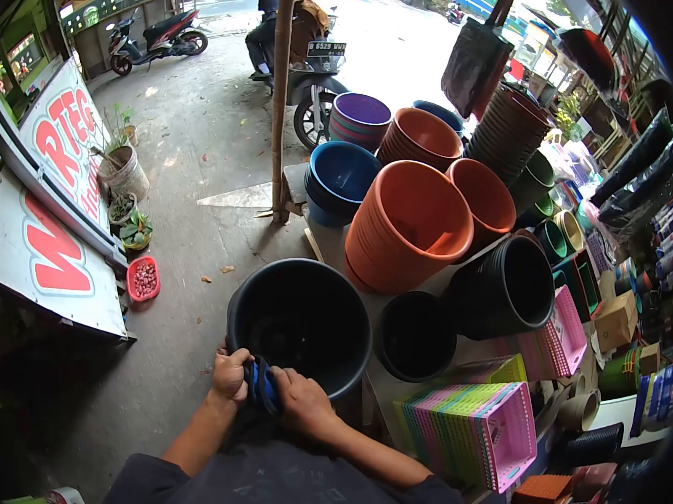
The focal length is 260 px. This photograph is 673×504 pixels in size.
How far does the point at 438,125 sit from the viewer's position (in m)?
0.906

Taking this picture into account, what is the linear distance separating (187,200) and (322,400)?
1.643 meters

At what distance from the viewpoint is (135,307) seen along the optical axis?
118.7 centimetres

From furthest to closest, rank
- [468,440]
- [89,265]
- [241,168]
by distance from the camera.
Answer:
1. [241,168]
2. [89,265]
3. [468,440]

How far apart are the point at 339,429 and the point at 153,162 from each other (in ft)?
7.269

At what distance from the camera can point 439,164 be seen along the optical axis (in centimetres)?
82.0

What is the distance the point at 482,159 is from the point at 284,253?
1.192 m

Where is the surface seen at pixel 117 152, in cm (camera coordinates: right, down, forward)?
(-156.2, -74.2, 127.6)

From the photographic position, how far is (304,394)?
0.384 metres

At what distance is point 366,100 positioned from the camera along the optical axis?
0.987m

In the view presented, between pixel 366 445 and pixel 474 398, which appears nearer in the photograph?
pixel 366 445

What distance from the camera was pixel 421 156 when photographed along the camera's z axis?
0.853 metres

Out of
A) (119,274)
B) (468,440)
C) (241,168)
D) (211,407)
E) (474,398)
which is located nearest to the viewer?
(211,407)

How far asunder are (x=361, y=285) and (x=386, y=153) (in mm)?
522

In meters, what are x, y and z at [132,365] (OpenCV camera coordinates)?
(-1.157, 0.663, 1.036)

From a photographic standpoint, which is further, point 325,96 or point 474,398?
point 325,96

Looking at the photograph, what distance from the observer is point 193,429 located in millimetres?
301

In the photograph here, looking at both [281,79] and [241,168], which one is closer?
[281,79]

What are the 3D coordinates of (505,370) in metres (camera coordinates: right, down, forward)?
(0.613, 0.410, 0.707)

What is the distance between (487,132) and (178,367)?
183.1 centimetres

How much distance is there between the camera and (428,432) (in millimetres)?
639

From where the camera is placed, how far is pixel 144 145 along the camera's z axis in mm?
1672

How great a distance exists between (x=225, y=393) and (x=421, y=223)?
70.7 centimetres
